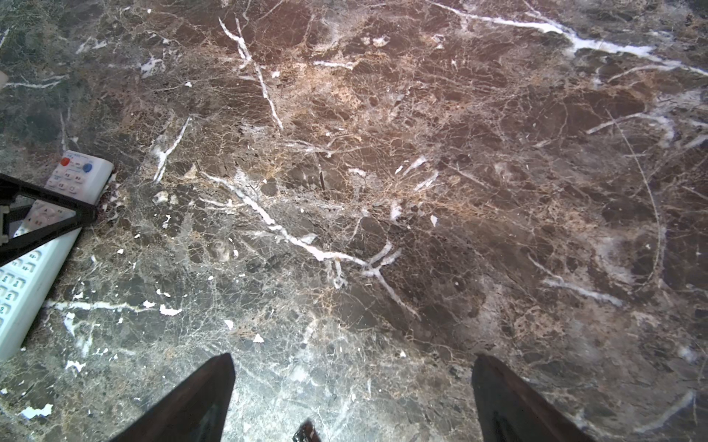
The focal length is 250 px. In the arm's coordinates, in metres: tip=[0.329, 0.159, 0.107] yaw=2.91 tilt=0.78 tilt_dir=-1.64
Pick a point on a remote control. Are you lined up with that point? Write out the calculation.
Remote control: pixel (79, 177)
Spot straight below the gripper: (369, 342)
Gap right in the picture ≈ -0.284 m
Gap up in the picture ≈ 0.143 m
Picture right, in the arm's axes = (cos(yaw), sin(yaw)) = (cos(2.91), sin(2.91)) = (-0.973, 0.230)
Picture up, in the arm's axes = (-sin(yaw), cos(yaw)) = (-0.230, -0.973)
Move = gap right * picture right + gap up * picture up = -0.284 * (-0.973, 0.230) + 0.143 * (-0.230, -0.973) = (0.243, -0.204) m
New position = tip + move = (0.329, 0.159) + (0.243, -0.204) = (0.572, -0.045) m
Length of the move = sqrt(0.243^2 + (-0.204)^2) = 0.317 m
Lined up (within 0.02 m)? 0.317 >= 0.02, so no
